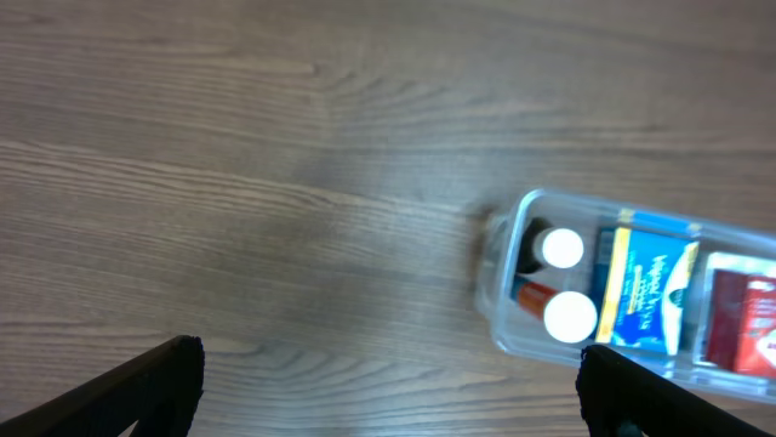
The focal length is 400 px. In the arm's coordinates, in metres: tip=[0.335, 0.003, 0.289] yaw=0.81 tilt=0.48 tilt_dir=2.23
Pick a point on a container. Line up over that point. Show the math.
Container: at (699, 370)
Where the gripper would land: (365, 259)
Offset right in the picture ~ 0.299 m
Offset up in the picture ~ -0.095 m
Picture right, in the arm's axes = (cos(yaw), sin(yaw)) = (cos(0.81), sin(0.81)) = (0.689, 0.724)
Picture up, in the arm's axes = (-sin(yaw), cos(yaw)) = (-0.724, 0.689)
Move = offset right * picture right + offset up * picture up = 0.299 * (0.689, 0.724) + (-0.095) * (-0.724, 0.689) = (0.275, 0.151) m
New position = tip + move = (0.335, 0.003) + (0.275, 0.151) = (0.610, 0.154) m
Distance to move = sqrt(0.275**2 + 0.151**2) = 0.314 m
Lined up before the move (within 0.02 m)? 0.314 >= 0.02, so no
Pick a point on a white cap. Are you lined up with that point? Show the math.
White cap: at (570, 310)
Where the gripper would land: (365, 259)
Offset right in the picture ~ 0.135 m
Offset up in the picture ~ -0.022 m
Picture right, in the arm's axes = (cos(yaw), sin(yaw)) = (cos(0.81), sin(0.81)) = (0.689, 0.724)
Picture up, in the arm's axes = (-sin(yaw), cos(yaw)) = (-0.724, 0.689)
Move = offset right * picture right + offset up * picture up = 0.135 * (0.689, 0.724) + (-0.022) * (-0.724, 0.689) = (0.109, 0.083) m
New position = tip + move = (0.335, 0.003) + (0.109, 0.083) = (0.444, 0.086) m
Distance to move = sqrt(0.109**2 + 0.083**2) = 0.137 m
Lined up (within 0.02 m)? 0.137 >= 0.02, so no
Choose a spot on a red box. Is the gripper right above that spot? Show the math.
Red box: at (742, 338)
Where the gripper would land: (365, 259)
Offset right in the picture ~ 0.318 m
Offset up in the picture ~ -0.060 m
Picture right, in the arm's axes = (cos(yaw), sin(yaw)) = (cos(0.81), sin(0.81)) = (0.689, 0.724)
Picture up, in the arm's axes = (-sin(yaw), cos(yaw)) = (-0.724, 0.689)
Move = offset right * picture right + offset up * picture up = 0.318 * (0.689, 0.724) + (-0.060) * (-0.724, 0.689) = (0.263, 0.189) m
New position = tip + move = (0.335, 0.003) + (0.263, 0.189) = (0.598, 0.192) m
Distance to move = sqrt(0.263**2 + 0.189**2) = 0.324 m
Lined up (within 0.02 m)? 0.324 >= 0.02, so no
